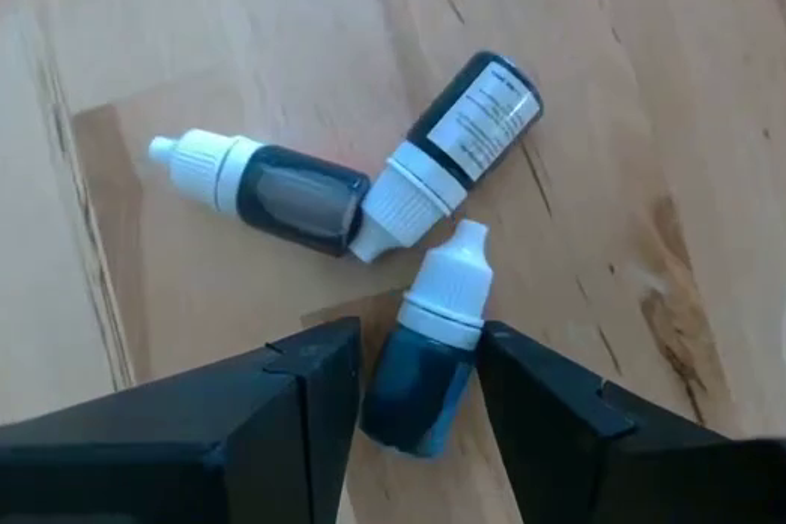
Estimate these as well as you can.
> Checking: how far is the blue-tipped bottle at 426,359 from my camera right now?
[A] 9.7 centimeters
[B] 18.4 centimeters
A
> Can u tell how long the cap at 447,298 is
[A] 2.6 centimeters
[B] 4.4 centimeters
A
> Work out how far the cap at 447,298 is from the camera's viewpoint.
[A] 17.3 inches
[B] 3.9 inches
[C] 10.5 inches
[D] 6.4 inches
B
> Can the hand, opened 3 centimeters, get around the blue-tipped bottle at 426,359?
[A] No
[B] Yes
B
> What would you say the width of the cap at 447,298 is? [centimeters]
1.5 centimeters
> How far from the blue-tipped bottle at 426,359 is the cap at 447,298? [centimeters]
1.3 centimeters
